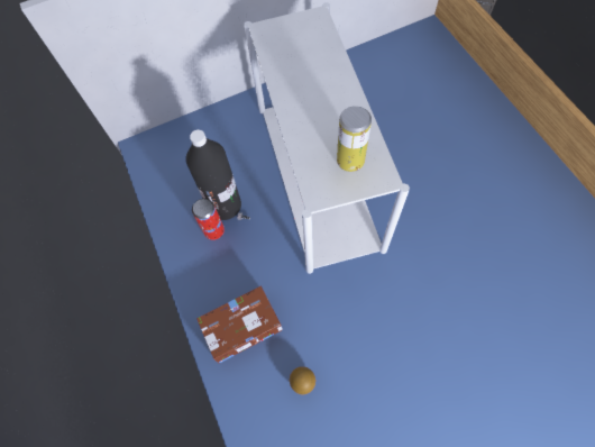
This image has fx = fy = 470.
[request] What distance is there between the box at column 239, row 325 and the bottle at column 213, row 174? Reply in plain English.
[reply] About 0.333 m.
[request] What's the depth of the spot at column 257, row 222 in this frame? Reply in plain English.
[reply] It's about 1.198 m away.
[request] How far does the bottle at column 213, row 174 lie from the point of view of this shot? Reply in plain English.
[reply] I'd estimate 1.002 m.
[request] Please identify which of the can at column 353, row 138 and the box at column 239, row 325 is nearest the camera. Reply in plain English.
[reply] The can is nearer the lens.
